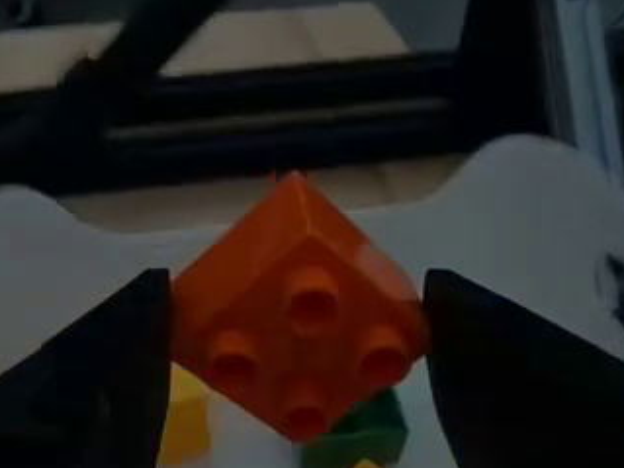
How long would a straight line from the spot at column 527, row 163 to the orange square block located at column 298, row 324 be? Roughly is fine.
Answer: About 132mm
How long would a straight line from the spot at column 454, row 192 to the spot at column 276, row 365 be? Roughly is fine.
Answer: About 131mm
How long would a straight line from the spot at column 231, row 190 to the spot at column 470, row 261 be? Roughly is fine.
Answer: About 129mm
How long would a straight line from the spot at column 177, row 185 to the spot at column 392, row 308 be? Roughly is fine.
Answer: About 228mm
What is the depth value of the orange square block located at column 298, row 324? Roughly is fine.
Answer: About 95mm
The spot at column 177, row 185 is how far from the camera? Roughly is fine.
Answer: About 308mm
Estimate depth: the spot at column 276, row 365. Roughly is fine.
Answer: About 100mm
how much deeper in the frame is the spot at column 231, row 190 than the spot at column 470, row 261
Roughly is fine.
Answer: About 83mm
